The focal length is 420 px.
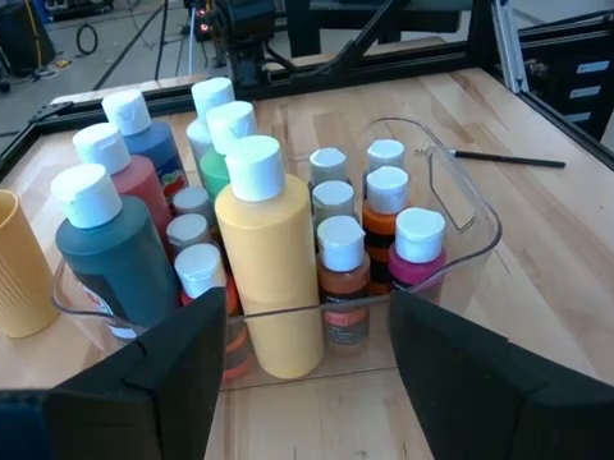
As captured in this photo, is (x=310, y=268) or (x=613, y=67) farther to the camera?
(x=613, y=67)

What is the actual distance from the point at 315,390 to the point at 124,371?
0.235 metres

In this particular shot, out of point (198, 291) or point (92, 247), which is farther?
point (198, 291)

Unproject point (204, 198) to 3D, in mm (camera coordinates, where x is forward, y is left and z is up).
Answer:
(284, 72, 22)

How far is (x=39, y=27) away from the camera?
3.636 m

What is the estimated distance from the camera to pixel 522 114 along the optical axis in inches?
21.44

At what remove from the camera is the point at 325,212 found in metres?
0.266

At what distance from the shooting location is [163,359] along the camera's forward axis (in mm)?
66

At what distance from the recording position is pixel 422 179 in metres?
0.333

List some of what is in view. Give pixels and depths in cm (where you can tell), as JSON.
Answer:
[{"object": "clear tray", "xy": [459, 192]}, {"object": "bottles", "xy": [267, 256], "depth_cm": 20.7}]

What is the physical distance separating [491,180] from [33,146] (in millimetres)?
655

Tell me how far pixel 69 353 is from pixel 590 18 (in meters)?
0.904

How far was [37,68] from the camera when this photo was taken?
3663mm

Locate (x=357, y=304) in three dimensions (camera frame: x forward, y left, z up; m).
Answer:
(0.224, -0.026, -0.040)

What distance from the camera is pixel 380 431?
0.255 metres

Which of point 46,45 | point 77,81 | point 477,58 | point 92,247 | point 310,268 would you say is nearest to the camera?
point 92,247

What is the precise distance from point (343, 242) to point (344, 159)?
0.089 meters

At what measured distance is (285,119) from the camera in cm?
60.1
